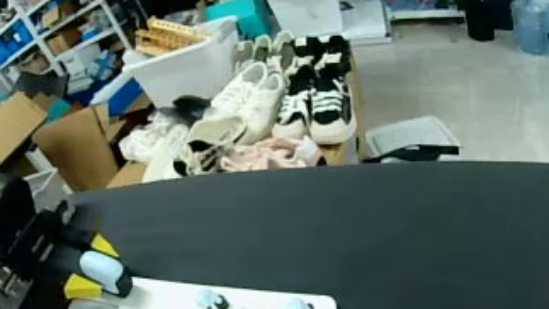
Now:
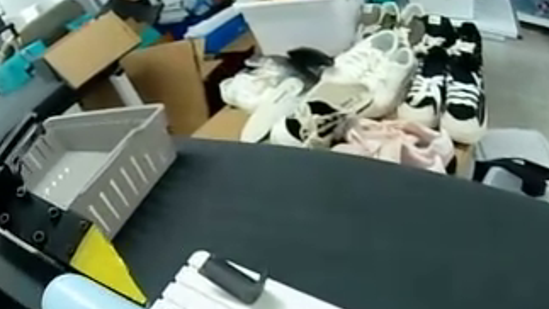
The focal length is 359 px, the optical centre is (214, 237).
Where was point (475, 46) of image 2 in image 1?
[341, 55]
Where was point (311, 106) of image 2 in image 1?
[191, 145]
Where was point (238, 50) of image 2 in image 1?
[139, 108]
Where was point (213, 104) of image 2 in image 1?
[119, 163]
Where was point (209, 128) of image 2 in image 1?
[115, 182]
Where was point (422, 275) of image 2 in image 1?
[252, 247]
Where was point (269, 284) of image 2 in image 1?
[139, 281]
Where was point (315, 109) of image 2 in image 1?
[195, 148]
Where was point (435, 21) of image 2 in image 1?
[302, 42]
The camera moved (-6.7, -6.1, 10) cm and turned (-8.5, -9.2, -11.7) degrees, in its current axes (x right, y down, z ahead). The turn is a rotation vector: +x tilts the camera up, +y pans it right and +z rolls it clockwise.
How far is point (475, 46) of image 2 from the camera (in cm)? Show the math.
In image 1: (341, 55)
Lens distortion: too large to triangulate
Depth by eye: about 69.5 cm
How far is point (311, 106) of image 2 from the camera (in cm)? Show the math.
In image 1: (191, 145)
Lens distortion: too large to triangulate
Depth by eye: about 69.0 cm
